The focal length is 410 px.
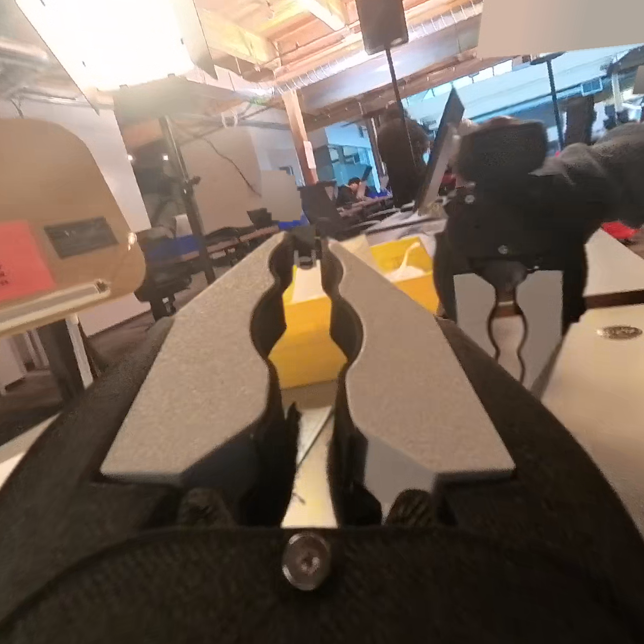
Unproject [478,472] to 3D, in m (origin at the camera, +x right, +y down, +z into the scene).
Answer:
(0.024, 0.023, 0.068)

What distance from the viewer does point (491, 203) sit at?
0.877ft

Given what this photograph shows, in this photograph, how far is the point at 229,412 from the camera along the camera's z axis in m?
0.075

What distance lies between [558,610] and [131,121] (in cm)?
100.2

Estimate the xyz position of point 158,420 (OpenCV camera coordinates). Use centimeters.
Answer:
(-2.9, 1.6, 7.3)

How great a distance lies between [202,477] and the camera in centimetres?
6.7

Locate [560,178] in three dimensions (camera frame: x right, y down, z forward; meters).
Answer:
(0.151, -0.093, 0.255)

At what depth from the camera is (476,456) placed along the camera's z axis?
7.0 centimetres

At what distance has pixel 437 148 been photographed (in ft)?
3.077

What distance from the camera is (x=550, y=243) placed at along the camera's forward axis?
0.254 metres

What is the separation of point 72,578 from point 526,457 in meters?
0.066

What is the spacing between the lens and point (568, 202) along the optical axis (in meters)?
0.250

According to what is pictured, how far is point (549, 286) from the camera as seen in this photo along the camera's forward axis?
0.836ft

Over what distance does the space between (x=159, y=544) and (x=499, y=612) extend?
4.1cm

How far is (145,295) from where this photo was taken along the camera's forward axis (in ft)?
8.676
